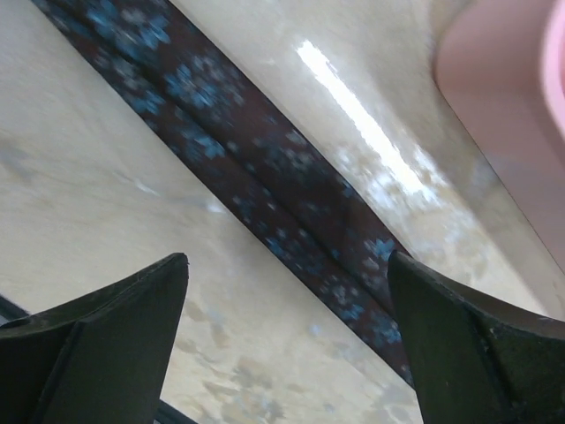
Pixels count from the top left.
- What's the camera's distance to pixel (96, 136)?
- 16.5 cm.
- For this image, is the camera closer to pixel (508, 129) or not, when compared with pixel (63, 109)? (Y/N)
- Y.
- So how far away from us is pixel (321, 135) in this picture?
- 17.2 cm.
- Let me know the depth of pixel (501, 348).
- 6.9 cm.
- Can you tell how far pixel (77, 229) is from the camera?
- 18.0 cm.
